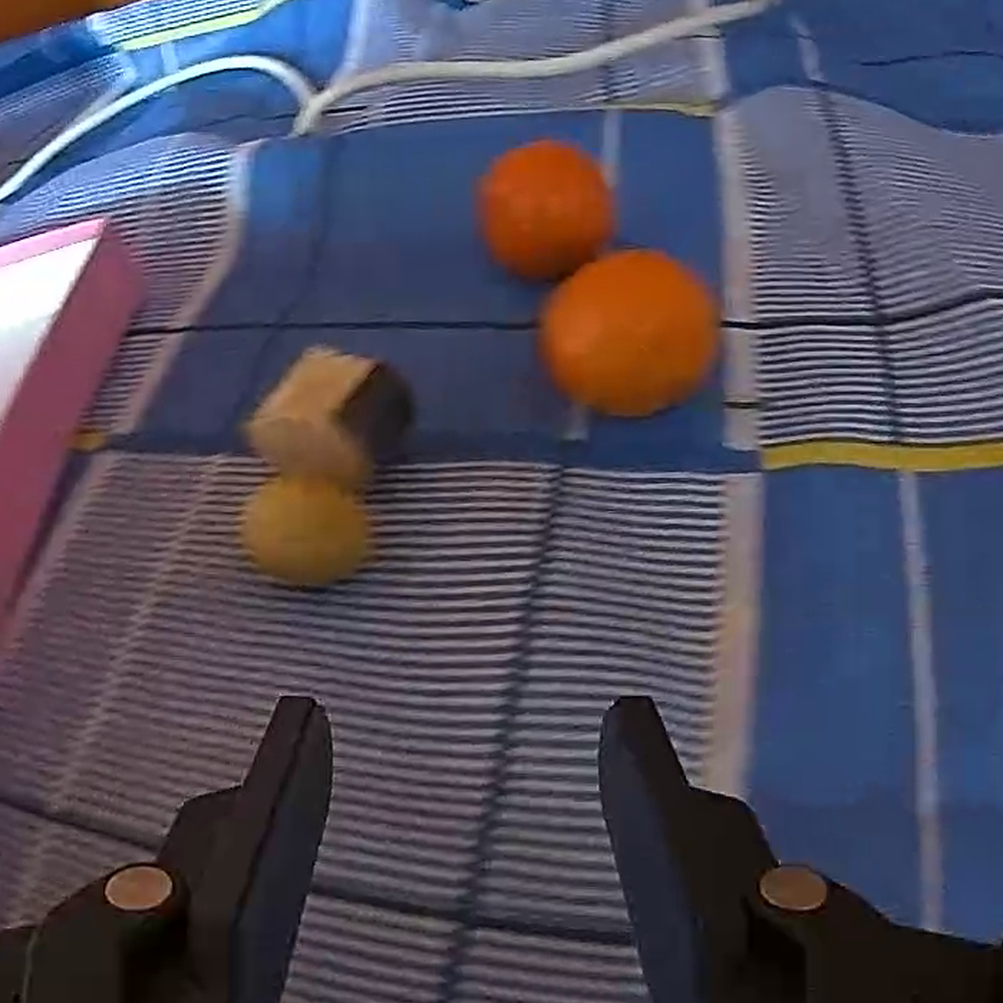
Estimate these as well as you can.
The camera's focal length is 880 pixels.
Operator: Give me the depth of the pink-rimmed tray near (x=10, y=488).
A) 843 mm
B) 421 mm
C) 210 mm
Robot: C) 210 mm
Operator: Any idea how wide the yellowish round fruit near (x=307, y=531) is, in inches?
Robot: 1.1 in.
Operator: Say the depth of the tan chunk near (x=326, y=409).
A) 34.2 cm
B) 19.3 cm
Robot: B) 19.3 cm
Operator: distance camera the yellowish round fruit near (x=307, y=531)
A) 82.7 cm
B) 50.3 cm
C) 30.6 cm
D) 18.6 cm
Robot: D) 18.6 cm
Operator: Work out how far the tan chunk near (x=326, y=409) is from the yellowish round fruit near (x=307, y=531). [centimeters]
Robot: 2.8 cm.
